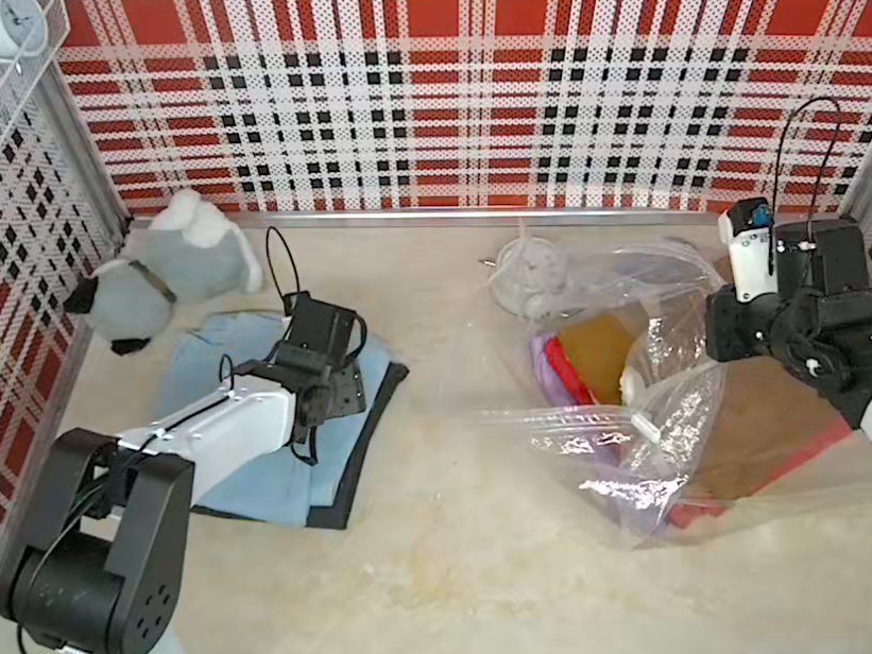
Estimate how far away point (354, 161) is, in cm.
122.9
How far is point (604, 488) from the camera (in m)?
0.78
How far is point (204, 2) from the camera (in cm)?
99.5
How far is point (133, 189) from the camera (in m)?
1.23
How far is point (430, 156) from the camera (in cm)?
122.0
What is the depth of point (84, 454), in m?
0.49
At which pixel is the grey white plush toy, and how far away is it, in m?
(193, 247), 1.078 m
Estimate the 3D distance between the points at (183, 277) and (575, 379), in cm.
54.8
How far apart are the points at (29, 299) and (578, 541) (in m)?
0.78
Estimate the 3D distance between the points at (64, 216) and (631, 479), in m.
0.88
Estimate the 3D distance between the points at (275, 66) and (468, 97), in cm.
27.6
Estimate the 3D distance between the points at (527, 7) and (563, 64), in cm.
10.9
